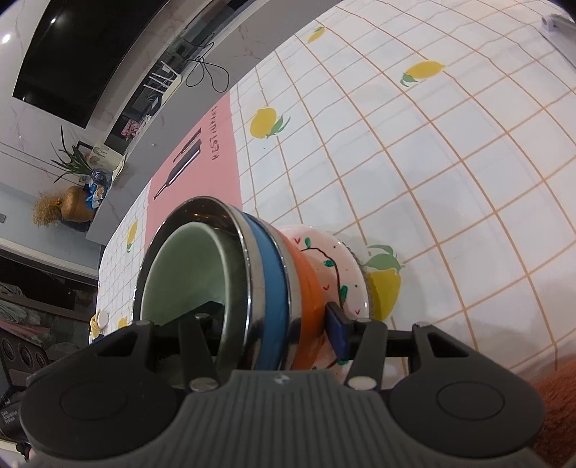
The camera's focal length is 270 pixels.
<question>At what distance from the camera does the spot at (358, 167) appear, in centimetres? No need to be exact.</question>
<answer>The depth is 22 cm.</answer>
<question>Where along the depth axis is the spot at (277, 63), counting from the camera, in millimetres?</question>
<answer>365 mm.</answer>
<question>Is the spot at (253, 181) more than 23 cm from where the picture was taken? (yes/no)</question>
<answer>Yes</answer>
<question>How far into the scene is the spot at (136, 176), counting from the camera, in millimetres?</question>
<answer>Around 1645 mm.</answer>
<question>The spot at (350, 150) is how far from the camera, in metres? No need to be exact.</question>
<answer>Depth: 0.23 m.</answer>
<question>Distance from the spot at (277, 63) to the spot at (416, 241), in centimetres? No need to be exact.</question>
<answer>It's about 36 cm.</answer>
